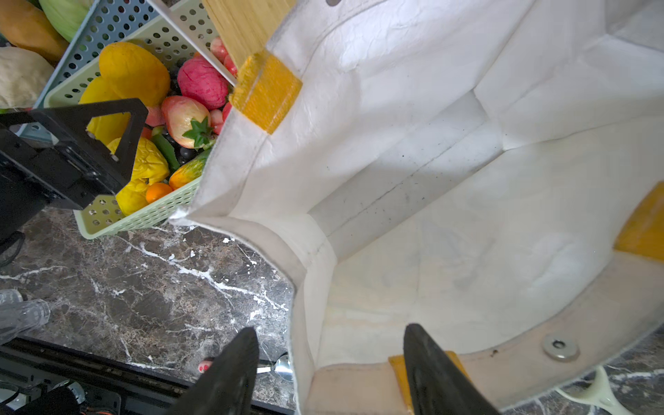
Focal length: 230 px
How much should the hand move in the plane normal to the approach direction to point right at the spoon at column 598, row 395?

Right 30.8 cm / down 21.4 cm

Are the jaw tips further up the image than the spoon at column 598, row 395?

Yes

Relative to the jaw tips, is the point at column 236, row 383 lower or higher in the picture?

Lower

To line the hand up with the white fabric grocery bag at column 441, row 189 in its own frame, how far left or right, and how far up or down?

Right 15.1 cm / down 3.4 cm

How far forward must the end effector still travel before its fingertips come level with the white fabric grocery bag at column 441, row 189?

Approx. 22.3 cm

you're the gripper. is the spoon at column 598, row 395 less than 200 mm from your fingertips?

No

